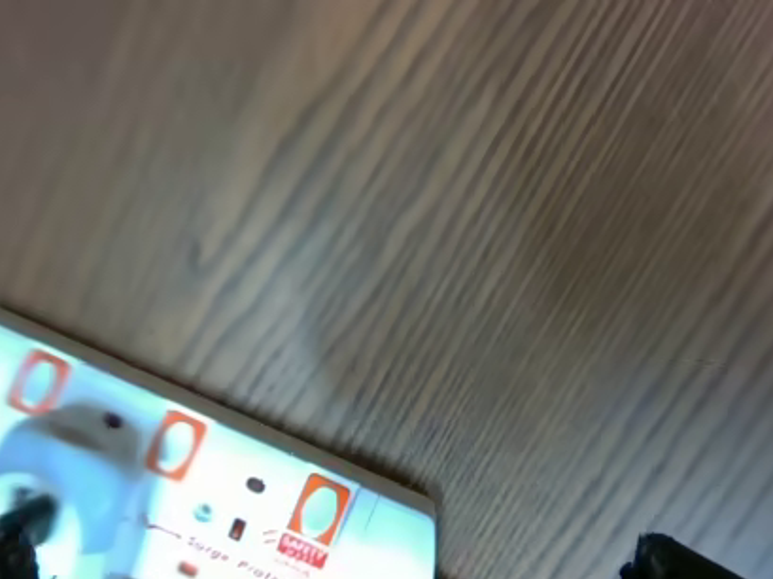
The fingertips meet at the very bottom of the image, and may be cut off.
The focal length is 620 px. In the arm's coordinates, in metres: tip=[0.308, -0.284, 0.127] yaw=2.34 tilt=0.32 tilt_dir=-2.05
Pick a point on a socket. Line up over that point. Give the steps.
Socket: at (201, 502)
Where the gripper would land: (385, 390)
Offset right in the picture ≈ -0.061 m
Offset up in the picture ≈ -0.036 m
Picture right, in the arm's axes = (cos(yaw), sin(yaw)) = (cos(2.34), sin(2.34)) = (-0.696, 0.718)
Picture up, in the arm's axes = (-sin(yaw), cos(yaw)) = (-0.718, -0.696)
Move = offset right · picture right + offset up · picture up = -0.061 · (-0.696, 0.718) + (-0.036) · (-0.718, -0.696) = (0.068, -0.019) m
New position = tip + move = (0.308, -0.284) + (0.068, -0.019) = (0.376, -0.303) m
Length of the move = √(0.068² + (-0.019)²) = 0.071 m
Already lined up (within 0.02 m)? 0.071 ≥ 0.02, so no
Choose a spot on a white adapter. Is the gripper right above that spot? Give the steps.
White adapter: at (95, 496)
Where the gripper would land: (385, 390)
Offset right in the picture ≈ -0.082 m
Offset up in the picture ≈ -0.023 m
Picture right, in the arm's axes = (cos(yaw), sin(yaw)) = (cos(2.34), sin(2.34)) = (-0.696, 0.718)
Picture up, in the arm's axes = (-sin(yaw), cos(yaw)) = (-0.718, -0.696)
Move = offset right · picture right + offset up · picture up = -0.082 · (-0.696, 0.718) + (-0.023) · (-0.718, -0.696) = (0.074, -0.043) m
New position = tip + move = (0.308, -0.284) + (0.074, -0.043) = (0.382, -0.327) m
Length of the move = √(0.074² + (-0.043)²) = 0.086 m
Lined up (within 0.02 m)? 0.086 ≥ 0.02, so no
